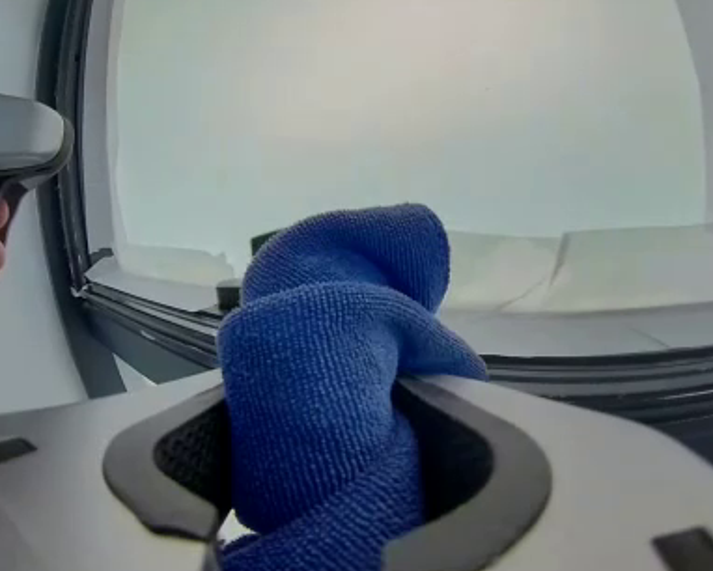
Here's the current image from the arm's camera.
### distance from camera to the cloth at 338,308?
0.075 meters.

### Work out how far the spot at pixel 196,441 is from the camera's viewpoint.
0.071 meters.

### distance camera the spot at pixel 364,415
0.076 meters.

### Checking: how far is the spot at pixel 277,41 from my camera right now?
0.175 meters.

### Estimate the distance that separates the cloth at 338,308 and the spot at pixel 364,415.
0.030 meters.

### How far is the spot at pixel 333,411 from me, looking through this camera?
0.071 meters.

